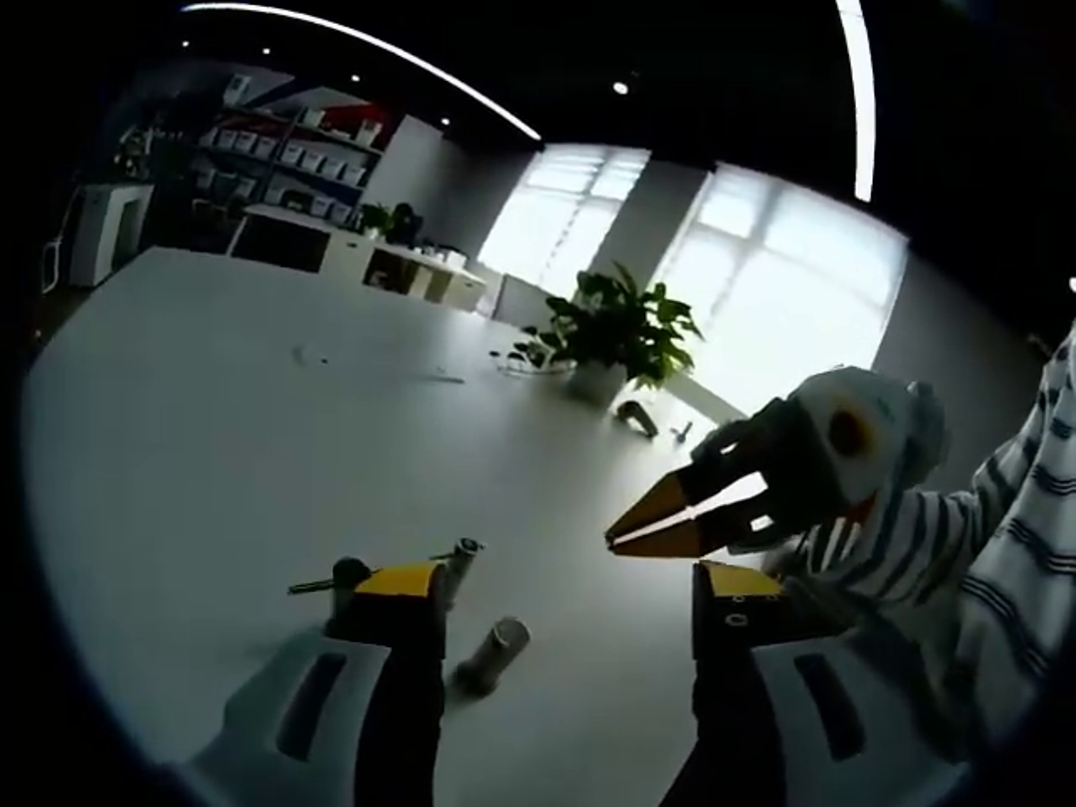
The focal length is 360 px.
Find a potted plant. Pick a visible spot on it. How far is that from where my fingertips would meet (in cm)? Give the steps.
Where the fingertips would meet: pixel (572, 578), depth ≈ 11.6 cm
Potted plant: pixel (622, 337), depth ≈ 86.7 cm
Ahead = object depth - fingertip depth = 86.7 - 11.6 = 75.1 cm
Right of the fingertips ≈ 14.6 cm
Down from the fingertips ≈ -24.4 cm
Distance = sqrt(ahead^2 + right^2 + down^2) = sqrt(75.1^2 + 14.6^2 + (-24.4)^2) = 80.3 cm
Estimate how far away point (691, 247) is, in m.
2.502
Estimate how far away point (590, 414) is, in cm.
83.0
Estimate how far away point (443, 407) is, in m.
0.486
